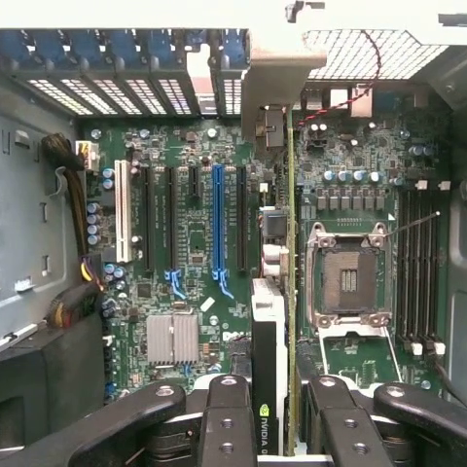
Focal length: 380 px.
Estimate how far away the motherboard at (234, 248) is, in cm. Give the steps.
Physical size ≈ 31.1 cm
Opposite edges: (94, 252), (446, 242)
Size in the image = √((446 - 94)² + (252 - 242)²) = 352 px
Depth = focal length · physical size / size in the image = 380 · 31.1 / 352 = 33.6 cm
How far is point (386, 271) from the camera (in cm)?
34.2
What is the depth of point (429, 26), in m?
0.199
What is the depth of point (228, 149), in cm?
33.2
